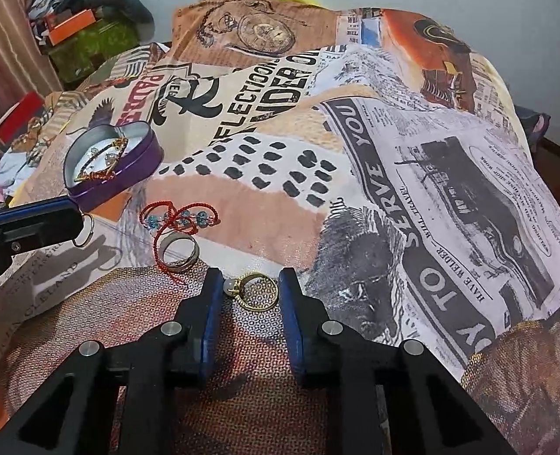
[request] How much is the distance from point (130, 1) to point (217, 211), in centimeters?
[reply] Somewhere around 168.9 centimetres.
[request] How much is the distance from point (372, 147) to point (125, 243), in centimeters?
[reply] Somewhere around 17.9 centimetres.
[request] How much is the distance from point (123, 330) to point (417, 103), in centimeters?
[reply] Somewhere around 33.6 centimetres.
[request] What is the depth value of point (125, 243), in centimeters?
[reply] Close to 13.9 centimetres.
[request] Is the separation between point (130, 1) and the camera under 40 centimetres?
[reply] nope
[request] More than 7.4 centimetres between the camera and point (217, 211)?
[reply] yep
